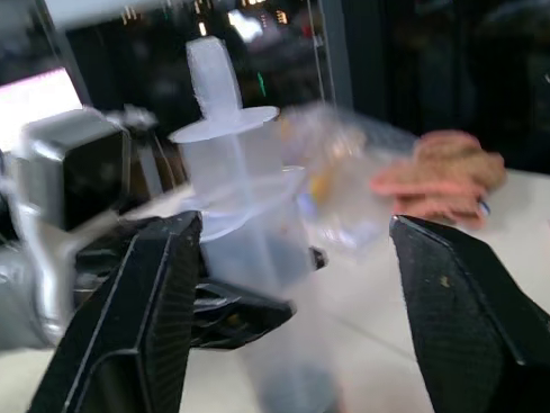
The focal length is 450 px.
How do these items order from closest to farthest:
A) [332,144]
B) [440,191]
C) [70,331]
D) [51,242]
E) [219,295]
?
[70,331]
[219,295]
[51,242]
[440,191]
[332,144]

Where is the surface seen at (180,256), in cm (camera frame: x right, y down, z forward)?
(-1.7, 0.9, 7.9)

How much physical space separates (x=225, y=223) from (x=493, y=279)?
86 mm

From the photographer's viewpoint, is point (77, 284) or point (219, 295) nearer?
point (219, 295)

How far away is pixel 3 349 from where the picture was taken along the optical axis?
22.0 cm

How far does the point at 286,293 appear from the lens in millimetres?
156

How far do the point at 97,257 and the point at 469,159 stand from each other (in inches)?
21.57

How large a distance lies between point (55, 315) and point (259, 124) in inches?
4.97

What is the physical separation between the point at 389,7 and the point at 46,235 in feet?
3.446

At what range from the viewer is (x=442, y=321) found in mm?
78

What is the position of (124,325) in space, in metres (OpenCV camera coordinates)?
(-0.021, 0.017, 0.062)

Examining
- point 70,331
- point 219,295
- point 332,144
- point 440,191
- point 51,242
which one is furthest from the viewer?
point 332,144

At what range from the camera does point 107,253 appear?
0.616 ft

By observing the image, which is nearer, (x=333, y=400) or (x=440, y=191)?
(x=333, y=400)

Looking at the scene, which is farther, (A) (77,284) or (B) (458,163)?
(B) (458,163)

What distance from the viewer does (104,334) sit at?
0.061 meters

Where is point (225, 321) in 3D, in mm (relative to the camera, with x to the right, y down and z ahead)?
(-16, 37, 144)

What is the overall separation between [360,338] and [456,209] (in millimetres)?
212

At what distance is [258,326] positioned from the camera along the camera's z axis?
0.145m

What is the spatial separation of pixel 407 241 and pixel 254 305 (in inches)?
2.49

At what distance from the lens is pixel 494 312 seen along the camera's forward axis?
66mm

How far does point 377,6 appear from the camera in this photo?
104.7 cm

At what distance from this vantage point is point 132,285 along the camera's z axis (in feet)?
0.227
